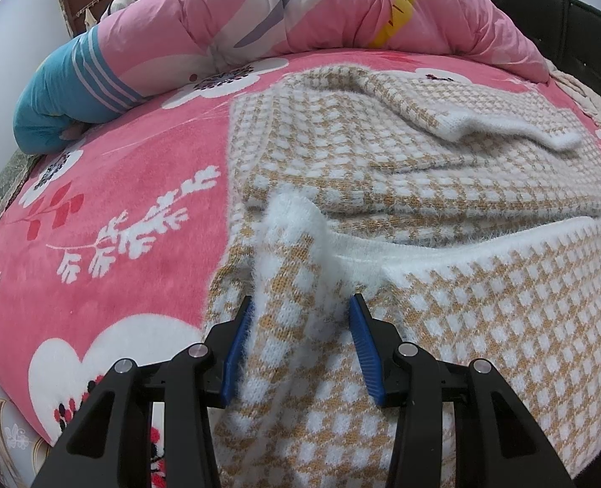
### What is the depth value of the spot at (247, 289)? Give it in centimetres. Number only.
11.8

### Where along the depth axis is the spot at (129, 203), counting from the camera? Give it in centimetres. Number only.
20.3

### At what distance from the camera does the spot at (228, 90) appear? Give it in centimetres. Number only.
35.7

